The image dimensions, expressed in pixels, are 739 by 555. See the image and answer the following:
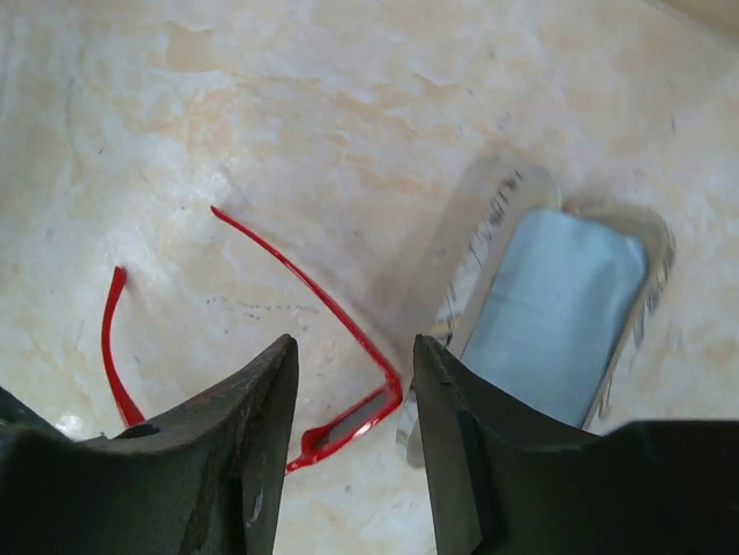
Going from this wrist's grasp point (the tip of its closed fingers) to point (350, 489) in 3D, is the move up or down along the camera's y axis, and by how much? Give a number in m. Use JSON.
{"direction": "down", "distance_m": 0.104}

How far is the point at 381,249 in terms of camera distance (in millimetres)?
261

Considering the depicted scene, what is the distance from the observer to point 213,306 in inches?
10.70

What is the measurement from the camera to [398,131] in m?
0.257

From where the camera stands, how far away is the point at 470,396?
0.305ft

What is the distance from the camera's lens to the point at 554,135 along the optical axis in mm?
249

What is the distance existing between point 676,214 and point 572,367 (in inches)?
4.20

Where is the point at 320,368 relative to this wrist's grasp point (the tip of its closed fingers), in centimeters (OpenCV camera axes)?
(-2.5, 3.1, 11.8)

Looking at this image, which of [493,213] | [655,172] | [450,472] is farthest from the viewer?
[655,172]

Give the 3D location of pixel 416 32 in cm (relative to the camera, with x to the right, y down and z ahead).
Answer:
(2.6, -14.0, 25.4)

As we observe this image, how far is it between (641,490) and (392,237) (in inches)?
9.00

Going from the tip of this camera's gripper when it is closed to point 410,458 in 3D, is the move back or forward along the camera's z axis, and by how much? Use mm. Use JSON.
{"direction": "forward", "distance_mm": 68}

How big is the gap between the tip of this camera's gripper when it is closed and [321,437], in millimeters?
127

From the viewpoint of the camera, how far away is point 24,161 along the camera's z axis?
0.279m

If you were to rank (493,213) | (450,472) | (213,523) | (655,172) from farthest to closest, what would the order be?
(655,172), (493,213), (450,472), (213,523)

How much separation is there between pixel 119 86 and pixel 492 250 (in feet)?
0.789

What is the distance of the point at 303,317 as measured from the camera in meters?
0.267

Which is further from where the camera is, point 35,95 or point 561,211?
point 35,95

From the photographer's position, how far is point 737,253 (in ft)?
0.798

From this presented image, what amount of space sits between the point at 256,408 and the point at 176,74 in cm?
25.0

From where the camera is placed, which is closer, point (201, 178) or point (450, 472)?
point (450, 472)

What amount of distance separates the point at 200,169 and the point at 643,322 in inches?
9.78

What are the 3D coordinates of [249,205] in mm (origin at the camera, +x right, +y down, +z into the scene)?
(-70, -45, 267)

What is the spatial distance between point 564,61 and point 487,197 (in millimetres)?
84

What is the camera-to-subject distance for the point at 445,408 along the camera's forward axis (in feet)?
0.313

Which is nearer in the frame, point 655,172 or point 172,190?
point 655,172

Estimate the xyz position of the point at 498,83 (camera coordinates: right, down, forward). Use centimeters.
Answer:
(7.2, -11.0, 25.1)
